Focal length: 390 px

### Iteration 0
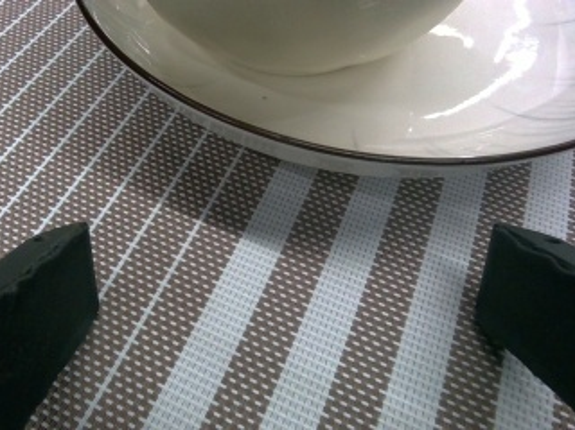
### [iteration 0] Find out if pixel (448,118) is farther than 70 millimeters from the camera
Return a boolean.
true


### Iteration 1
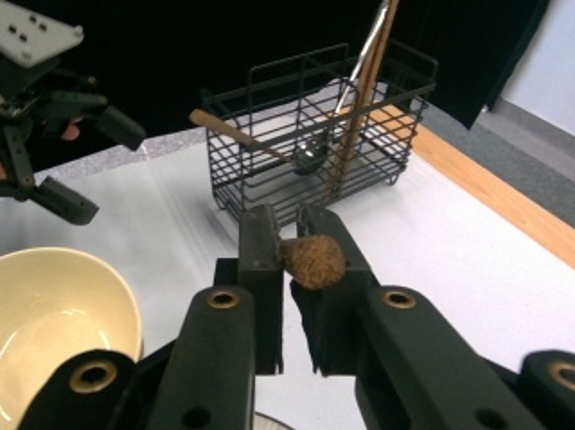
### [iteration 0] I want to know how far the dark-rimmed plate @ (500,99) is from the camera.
Around 121 millimeters.


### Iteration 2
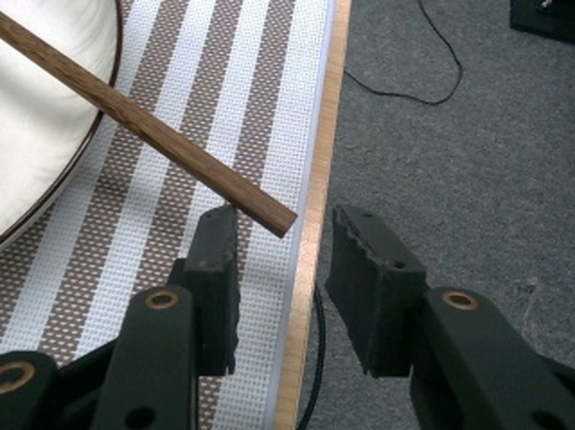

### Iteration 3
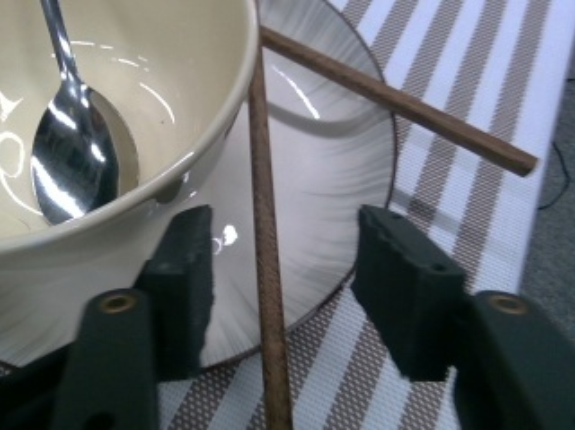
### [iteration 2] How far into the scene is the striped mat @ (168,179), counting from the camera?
I'd say 136 millimeters.

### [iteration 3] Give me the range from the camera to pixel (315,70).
Maybe 146 millimeters.

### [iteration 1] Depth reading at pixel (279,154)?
Its depth is about 379 millimeters.

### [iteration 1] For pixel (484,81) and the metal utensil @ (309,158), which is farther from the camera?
Pixel (484,81) is the farther one.

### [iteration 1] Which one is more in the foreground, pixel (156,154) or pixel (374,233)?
Pixel (374,233) is nearer the lens.

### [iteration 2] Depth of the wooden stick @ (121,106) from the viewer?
The depth is 89 millimeters.

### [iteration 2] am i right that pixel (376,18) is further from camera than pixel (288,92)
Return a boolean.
true

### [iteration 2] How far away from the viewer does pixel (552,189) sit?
956 millimeters or so.

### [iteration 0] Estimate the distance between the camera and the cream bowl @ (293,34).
It's roughly 86 millimeters from the lens.

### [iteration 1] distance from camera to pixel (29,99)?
258 millimeters.

